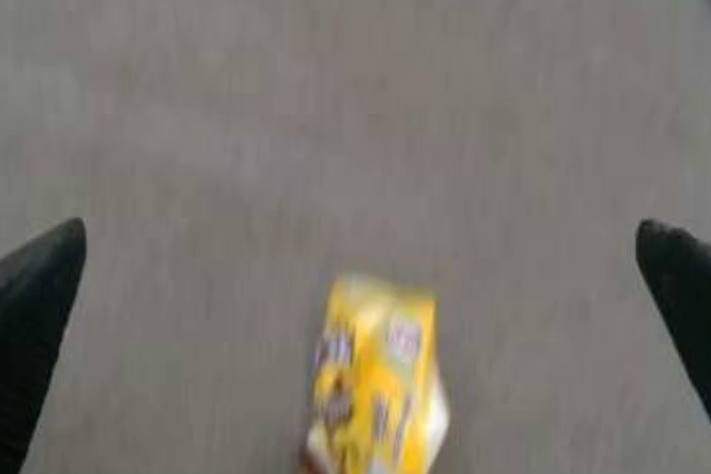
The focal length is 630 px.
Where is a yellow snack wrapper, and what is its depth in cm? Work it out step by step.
Position in the image: (381, 407)
Edge pixels: (301, 454), (427, 473)
Apparent size = √((427 - 301)² + (473 - 454)²) = 127 px
True size ≈ 6.9 cm
Depth = focal length × true size / apparent size = 630 × 6.9 / 127 = 34.2 cm
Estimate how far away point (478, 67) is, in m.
0.61
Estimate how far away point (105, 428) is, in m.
0.35
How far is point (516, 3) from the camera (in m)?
0.68
